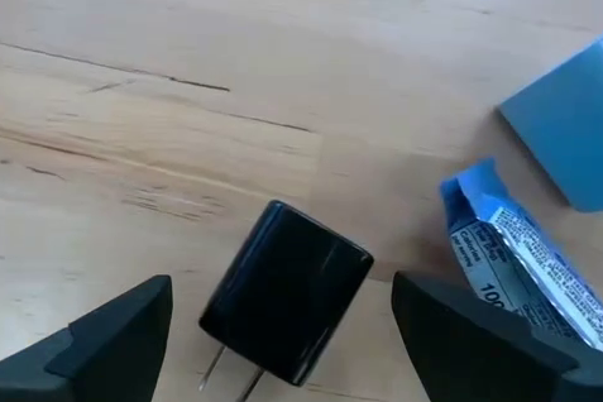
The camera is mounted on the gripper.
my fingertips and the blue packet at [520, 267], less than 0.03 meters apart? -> No
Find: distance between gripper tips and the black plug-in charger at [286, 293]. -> Around 0.004 meters
